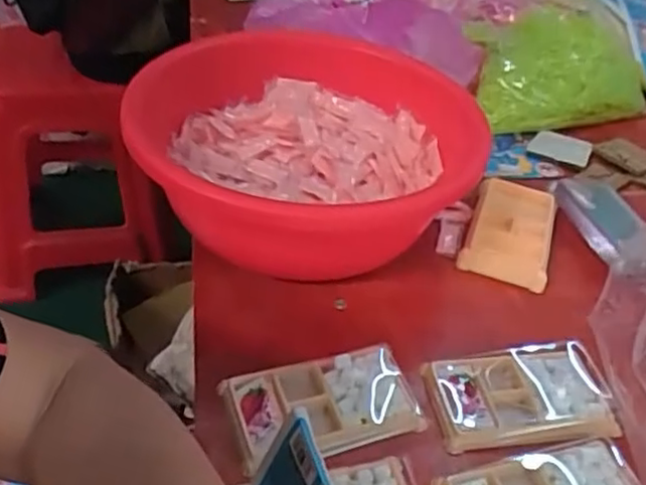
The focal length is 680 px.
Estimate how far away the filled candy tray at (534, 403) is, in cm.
51.9
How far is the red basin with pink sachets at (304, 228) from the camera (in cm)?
64.2
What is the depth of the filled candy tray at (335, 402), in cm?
49.7
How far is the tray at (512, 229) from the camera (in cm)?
67.7
